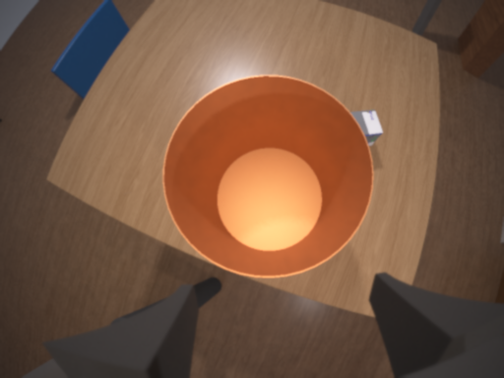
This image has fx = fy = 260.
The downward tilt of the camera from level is 76 deg.
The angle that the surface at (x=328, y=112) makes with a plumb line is 6 deg.
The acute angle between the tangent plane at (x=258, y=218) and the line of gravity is 90 deg.
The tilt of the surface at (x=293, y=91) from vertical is 6 deg.
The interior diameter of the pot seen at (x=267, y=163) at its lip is 24.7 cm.
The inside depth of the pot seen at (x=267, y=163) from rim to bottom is 19.9 cm.
